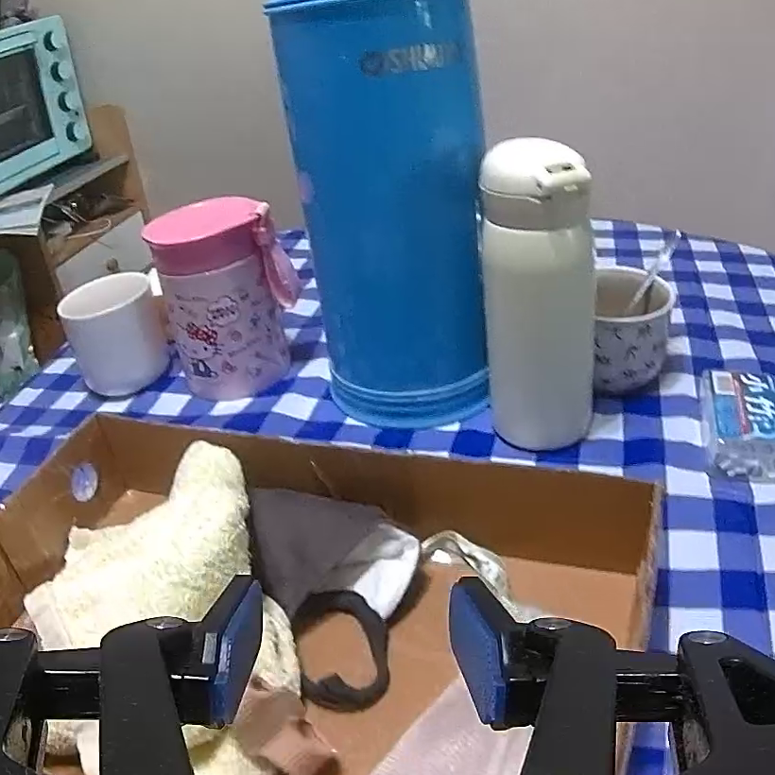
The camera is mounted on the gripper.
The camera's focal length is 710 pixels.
Q: Tell me how wide the white bottle seen at (538, 236) is. Report lengths in centimetres.
A: ~6.4 cm.
Q: Estimate the camera's range to the patterned cup. Report lengths in centimetres.
A: ~43.7 cm.
Q: depth of the white bottle seen at (538, 236)
Report lengths in centimetres.
A: ~36.2 cm.
